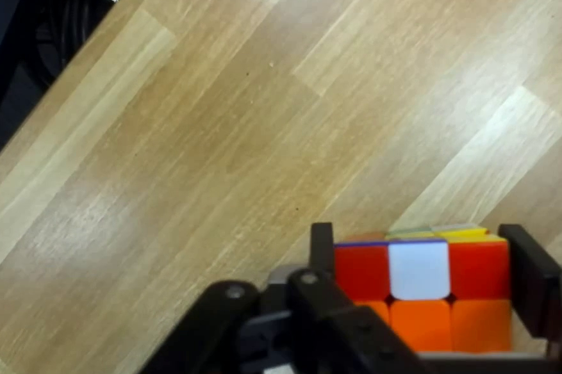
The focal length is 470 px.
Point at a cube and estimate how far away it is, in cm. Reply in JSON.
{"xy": [419, 257], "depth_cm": 14.8}
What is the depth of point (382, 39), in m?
0.205
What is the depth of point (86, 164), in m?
0.221
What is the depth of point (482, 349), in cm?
14.4
